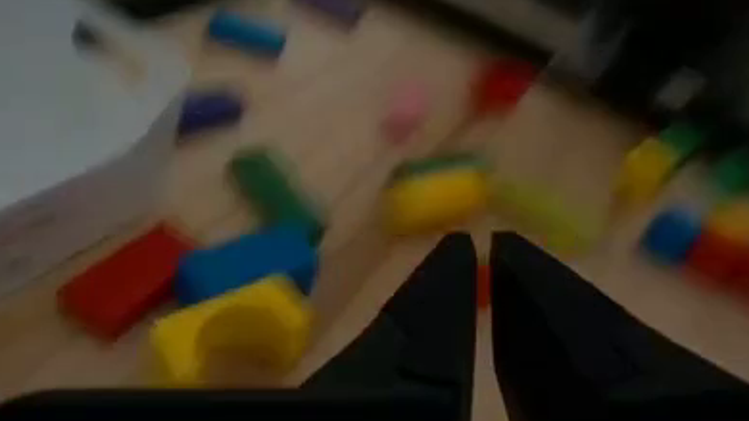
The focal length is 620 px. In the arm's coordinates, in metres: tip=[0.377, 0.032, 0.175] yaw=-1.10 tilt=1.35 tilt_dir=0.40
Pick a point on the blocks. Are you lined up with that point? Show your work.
Blocks: pixel (252, 266)
Spot straight below the gripper: below the picture
Gap right in the picture ≈ -0.051 m
Gap up in the picture ≈ 0.142 m
Picture right, in the arm's axes = (cos(yaw), sin(yaw)) = (cos(-1.10), sin(-1.10)) = (0.454, -0.891)
Picture up, in the arm's axes = (-sin(yaw), cos(yaw)) = (0.891, 0.454)
Move = gap right × picture right + gap up × picture up = -0.051 × (0.454, -0.891) + 0.142 × (0.891, 0.454) = (0.103, 0.110) m
Target = tip + move = (0.377, 0.032) + (0.103, 0.110) = (0.480, 0.142) m
Distance to move = √(0.103² + 0.110²) = 0.151 m
Lined up (within 0.02 m)? 0.151 ≥ 0.02, so no
